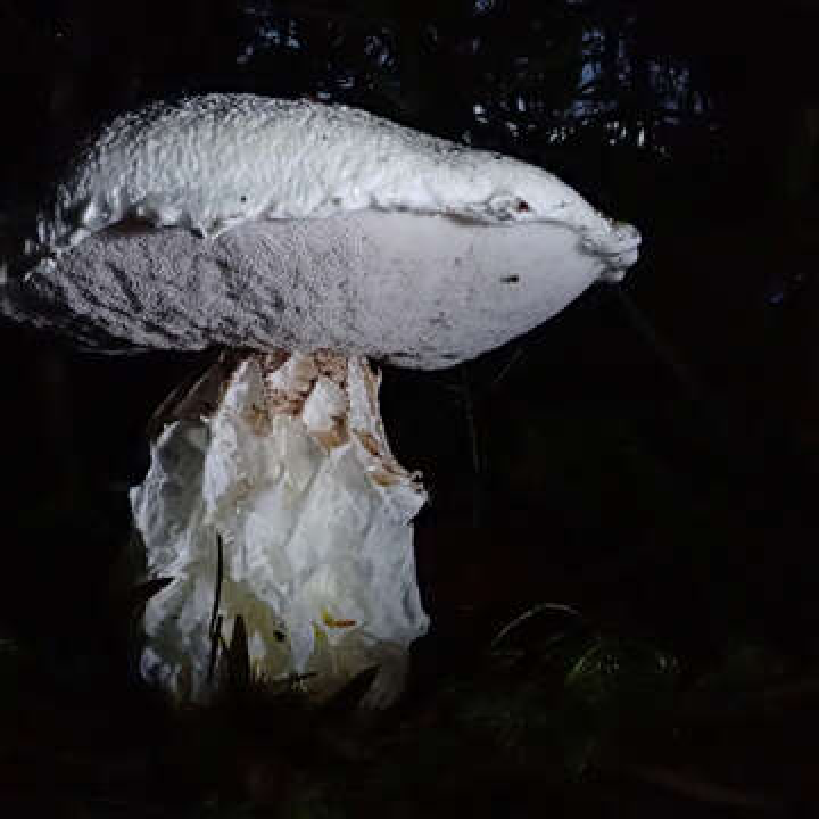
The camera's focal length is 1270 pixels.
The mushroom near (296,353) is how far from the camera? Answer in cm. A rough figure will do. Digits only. 32
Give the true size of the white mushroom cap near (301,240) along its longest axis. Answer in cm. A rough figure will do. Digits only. 13
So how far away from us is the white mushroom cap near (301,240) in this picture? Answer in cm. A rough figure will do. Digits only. 26
